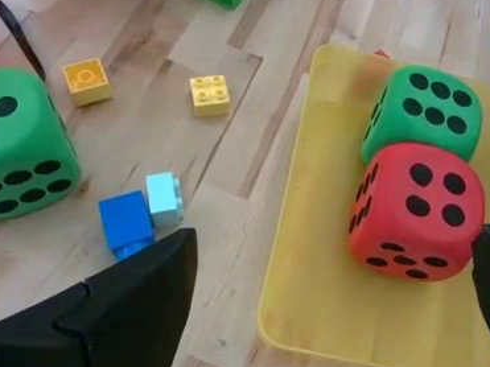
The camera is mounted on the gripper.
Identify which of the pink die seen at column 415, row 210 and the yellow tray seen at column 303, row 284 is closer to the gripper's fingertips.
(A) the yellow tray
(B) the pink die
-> B
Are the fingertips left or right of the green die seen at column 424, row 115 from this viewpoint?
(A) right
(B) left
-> B
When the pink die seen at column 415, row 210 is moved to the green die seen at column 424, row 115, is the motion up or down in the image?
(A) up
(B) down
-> A
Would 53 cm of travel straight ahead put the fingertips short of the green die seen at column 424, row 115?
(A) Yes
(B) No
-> B
